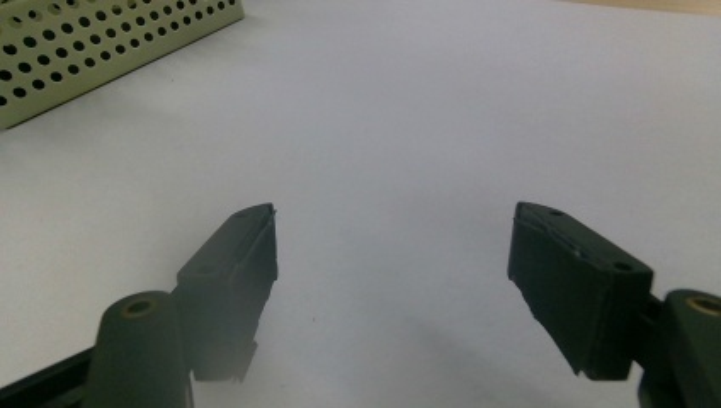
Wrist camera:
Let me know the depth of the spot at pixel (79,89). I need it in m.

0.35 m.

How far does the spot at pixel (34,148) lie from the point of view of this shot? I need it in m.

0.29 m.

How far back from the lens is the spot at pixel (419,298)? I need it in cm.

16 cm.

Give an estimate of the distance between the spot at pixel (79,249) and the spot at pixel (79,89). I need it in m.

0.22 m.

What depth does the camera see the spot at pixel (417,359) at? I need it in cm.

14 cm.

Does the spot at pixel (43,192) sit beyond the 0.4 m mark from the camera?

No.

